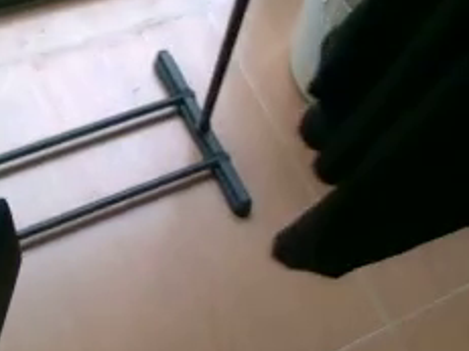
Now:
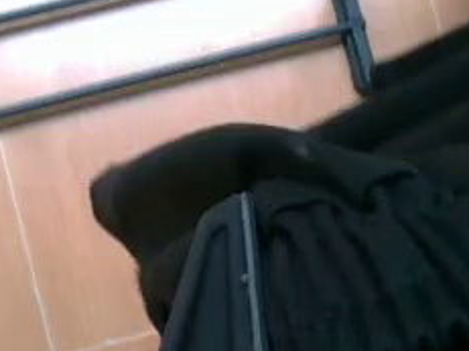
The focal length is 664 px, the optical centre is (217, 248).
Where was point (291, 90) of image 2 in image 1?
[176, 220]
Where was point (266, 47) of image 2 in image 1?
[146, 187]
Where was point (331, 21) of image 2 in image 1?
[199, 158]
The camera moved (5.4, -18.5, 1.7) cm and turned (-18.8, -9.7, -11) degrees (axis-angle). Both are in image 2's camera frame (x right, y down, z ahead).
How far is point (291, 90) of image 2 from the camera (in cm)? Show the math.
Match in image 1: (176, 220)
Lens distortion: small
Without the rotation = (176, 220) rotated by (18.8, 9.7, 11) degrees = (319, -6)
Shift in y = -6 - 90 = -96 px
Pixels from centre = -6 - 248 = -254 px
Depth = (focal length × move down - pixels from centre × move ahead) / shift = (664 × (-18.5) - (-254) × 1.7) / (-96) = (-12284 - (-431.8)) / (-96) = -11852.2 / (-96) = 123.5 cm
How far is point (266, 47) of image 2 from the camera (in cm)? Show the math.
Match in image 1: (146, 187)
Lens distortion: small
Without the rotation = (146, 187) rotated by (18.8, 9.7, 11) degrees = (294, -50)
Shift in y = -50 - 47 = -97 px
Pixels from centre = -50 - 248 = -298 px
Depth = (focal length × move down - pixels from centre × move ahead) / shift = (664 × (-18.5) - (-298) × 1.7) / (-97) = (-12284 - (-506.6)) / (-97) = -11777.4 / (-97) = 121.4 cm
